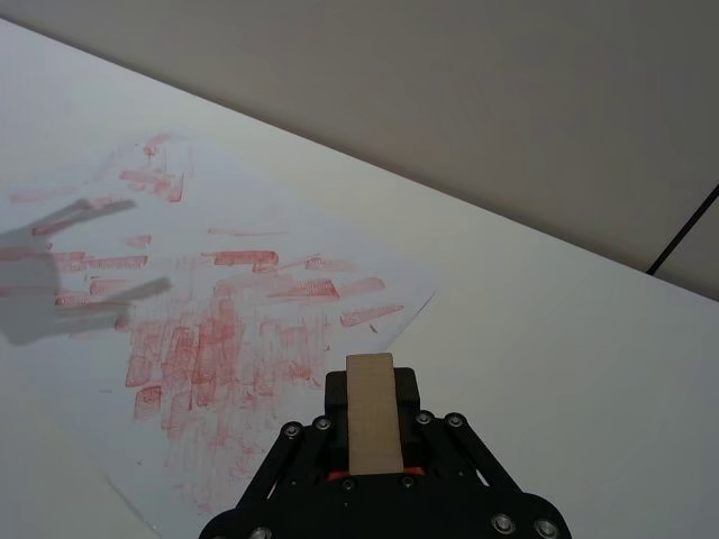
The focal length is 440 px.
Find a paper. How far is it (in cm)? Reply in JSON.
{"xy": [181, 309], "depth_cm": 26.7}
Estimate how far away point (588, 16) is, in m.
0.269
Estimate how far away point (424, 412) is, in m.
0.145
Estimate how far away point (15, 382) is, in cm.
22.7
